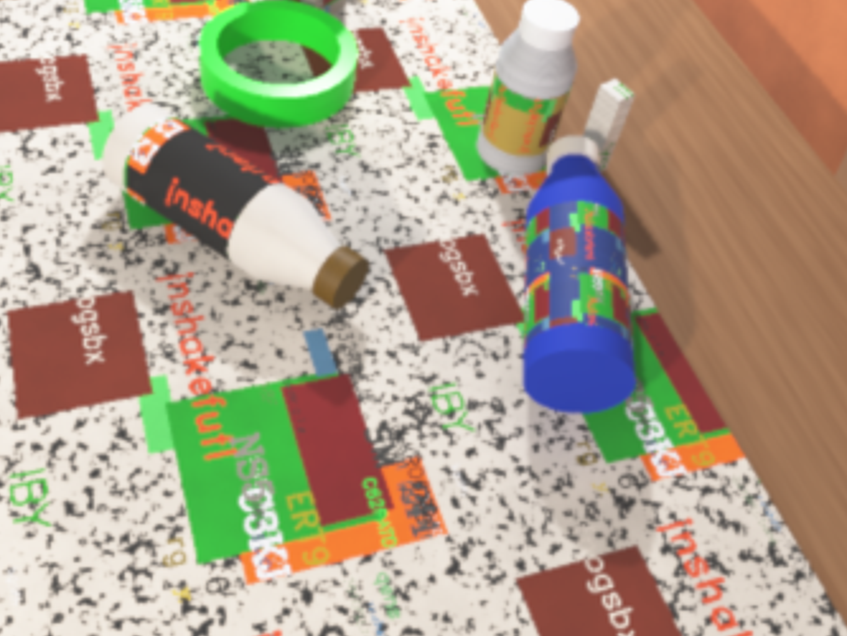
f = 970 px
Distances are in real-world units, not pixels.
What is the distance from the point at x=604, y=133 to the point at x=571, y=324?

6.5 inches

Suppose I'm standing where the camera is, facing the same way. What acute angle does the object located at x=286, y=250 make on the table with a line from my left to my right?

35 deg

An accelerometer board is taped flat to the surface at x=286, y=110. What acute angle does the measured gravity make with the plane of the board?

1 deg

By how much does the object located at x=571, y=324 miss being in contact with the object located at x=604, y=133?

0.6 inches

